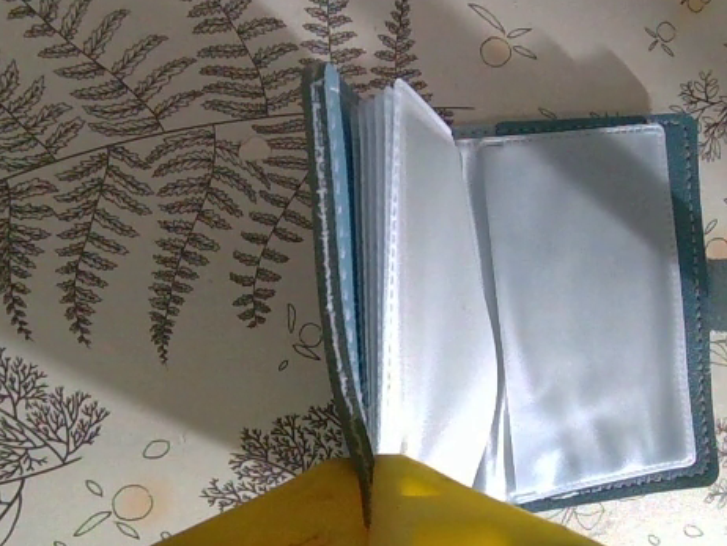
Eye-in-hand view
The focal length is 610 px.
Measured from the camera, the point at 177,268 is 14cm away.
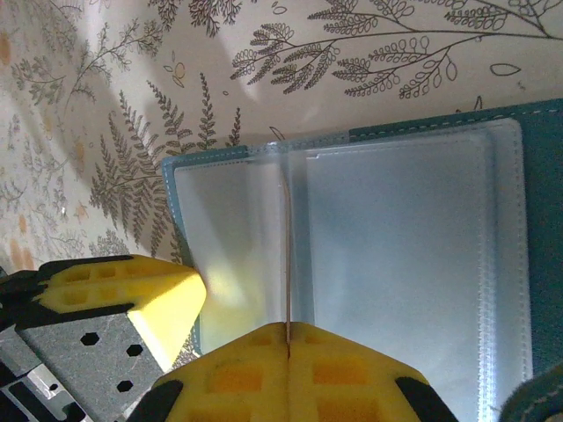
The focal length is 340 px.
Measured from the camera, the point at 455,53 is 9cm away.
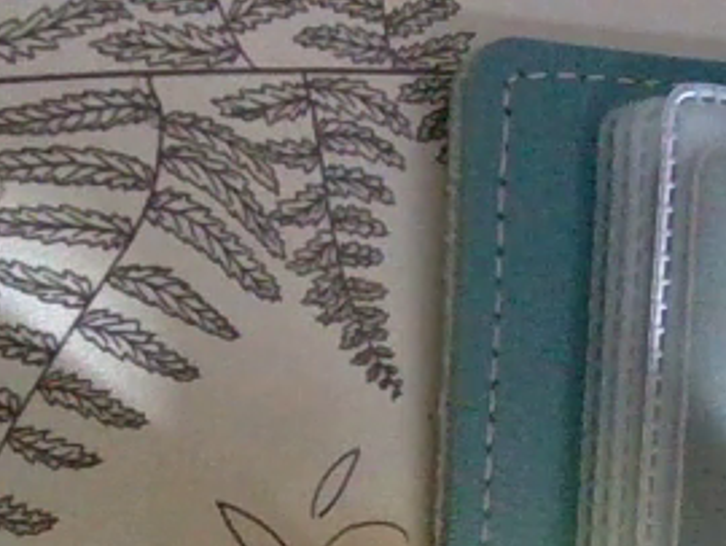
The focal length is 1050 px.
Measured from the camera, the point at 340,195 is 9cm away.
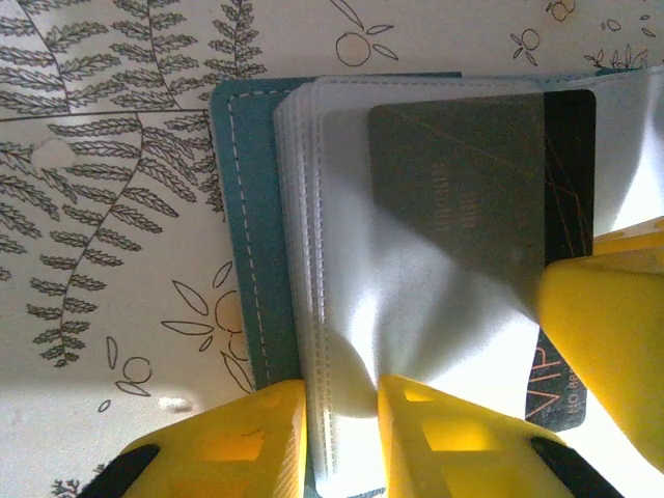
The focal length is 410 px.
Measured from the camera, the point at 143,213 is 8cm away.
